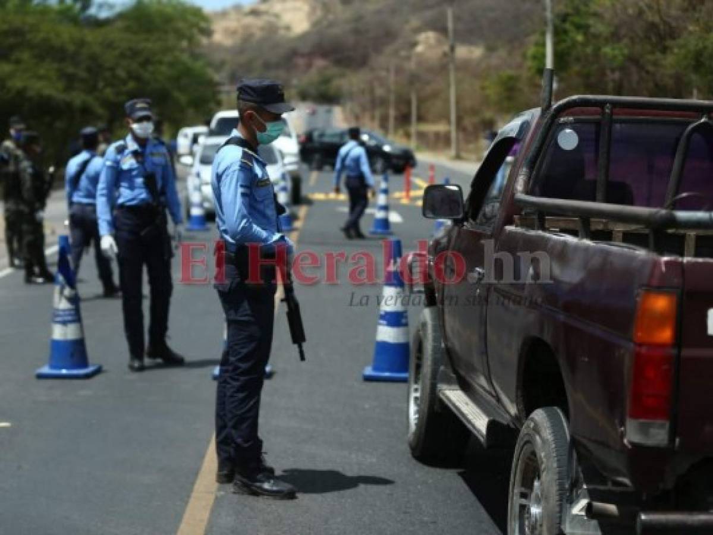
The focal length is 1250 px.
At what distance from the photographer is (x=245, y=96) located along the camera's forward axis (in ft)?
20.8

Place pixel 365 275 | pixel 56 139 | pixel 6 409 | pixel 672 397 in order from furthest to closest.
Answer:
pixel 56 139 > pixel 365 275 > pixel 6 409 > pixel 672 397

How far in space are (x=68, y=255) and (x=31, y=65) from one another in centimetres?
3229

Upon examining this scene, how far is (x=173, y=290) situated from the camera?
578 inches

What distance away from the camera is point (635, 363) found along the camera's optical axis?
12.6ft

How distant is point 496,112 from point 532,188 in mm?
63153

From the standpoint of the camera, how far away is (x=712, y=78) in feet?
54.8

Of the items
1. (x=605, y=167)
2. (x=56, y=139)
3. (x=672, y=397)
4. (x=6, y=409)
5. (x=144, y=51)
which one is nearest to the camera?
(x=672, y=397)

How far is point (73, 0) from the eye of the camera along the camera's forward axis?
200 feet

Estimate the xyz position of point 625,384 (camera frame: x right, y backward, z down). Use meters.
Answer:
(0.84, -3.91, 0.37)

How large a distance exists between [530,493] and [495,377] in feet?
2.65

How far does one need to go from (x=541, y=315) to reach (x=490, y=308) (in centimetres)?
85

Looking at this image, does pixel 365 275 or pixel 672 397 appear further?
pixel 365 275

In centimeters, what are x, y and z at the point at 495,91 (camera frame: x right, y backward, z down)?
(598, -5394, -762)

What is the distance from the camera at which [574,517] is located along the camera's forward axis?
4270 mm

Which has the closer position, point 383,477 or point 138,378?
point 383,477

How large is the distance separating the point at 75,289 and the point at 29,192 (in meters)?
6.02

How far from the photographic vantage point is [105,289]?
14.2m

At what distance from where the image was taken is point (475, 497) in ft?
21.3

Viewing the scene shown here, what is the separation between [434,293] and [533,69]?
30.8m

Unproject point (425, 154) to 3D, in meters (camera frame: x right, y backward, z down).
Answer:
(4.11, -74.38, -6.71)

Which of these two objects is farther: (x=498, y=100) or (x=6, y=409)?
(x=498, y=100)

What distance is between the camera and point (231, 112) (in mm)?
28125
